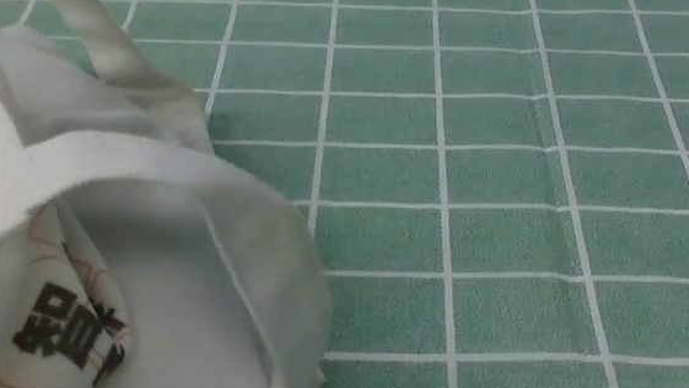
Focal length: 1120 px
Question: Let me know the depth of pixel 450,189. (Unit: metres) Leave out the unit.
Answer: 0.449

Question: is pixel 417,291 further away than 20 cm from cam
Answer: yes

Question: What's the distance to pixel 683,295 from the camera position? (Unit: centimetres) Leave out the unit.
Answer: 39.9

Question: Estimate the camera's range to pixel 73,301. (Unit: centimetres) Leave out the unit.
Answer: 27.3

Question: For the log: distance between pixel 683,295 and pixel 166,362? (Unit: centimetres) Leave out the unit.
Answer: 19.5

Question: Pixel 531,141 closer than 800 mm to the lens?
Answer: yes

